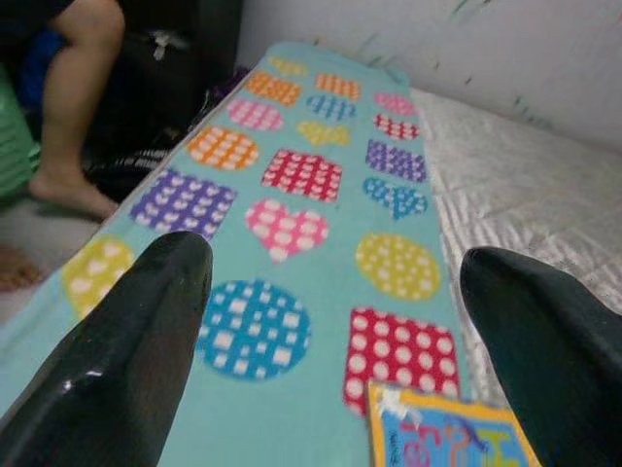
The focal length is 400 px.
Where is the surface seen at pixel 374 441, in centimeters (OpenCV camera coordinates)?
(5.3, 19.0, 35.9)

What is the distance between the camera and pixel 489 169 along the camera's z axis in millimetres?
939

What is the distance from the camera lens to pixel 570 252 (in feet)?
2.44

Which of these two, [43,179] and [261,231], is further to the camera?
[43,179]

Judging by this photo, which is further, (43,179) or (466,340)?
(43,179)

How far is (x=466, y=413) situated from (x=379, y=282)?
0.19 metres

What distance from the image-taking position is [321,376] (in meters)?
0.41

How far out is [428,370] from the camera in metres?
0.45

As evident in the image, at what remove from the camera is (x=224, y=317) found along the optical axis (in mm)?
430

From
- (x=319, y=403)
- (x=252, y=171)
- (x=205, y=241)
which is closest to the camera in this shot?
(x=205, y=241)

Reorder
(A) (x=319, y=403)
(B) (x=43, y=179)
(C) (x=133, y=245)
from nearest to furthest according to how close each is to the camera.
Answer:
(A) (x=319, y=403) → (C) (x=133, y=245) → (B) (x=43, y=179)

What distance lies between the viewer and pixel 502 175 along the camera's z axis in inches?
36.81

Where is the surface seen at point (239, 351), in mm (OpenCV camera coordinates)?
(-78, 122, 404)

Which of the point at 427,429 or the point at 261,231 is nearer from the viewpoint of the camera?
the point at 427,429

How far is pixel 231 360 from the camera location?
0.39 meters

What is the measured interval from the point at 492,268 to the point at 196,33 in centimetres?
109.6

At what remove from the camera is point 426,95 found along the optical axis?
1.26 meters

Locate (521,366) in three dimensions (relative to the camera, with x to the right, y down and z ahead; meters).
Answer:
(0.041, 0.027, 0.079)

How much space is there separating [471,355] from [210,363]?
1.021ft

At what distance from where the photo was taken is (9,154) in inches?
34.31

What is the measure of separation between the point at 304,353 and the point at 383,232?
27.1cm

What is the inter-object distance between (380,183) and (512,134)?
0.69 metres

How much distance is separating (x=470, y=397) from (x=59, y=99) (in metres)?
0.95
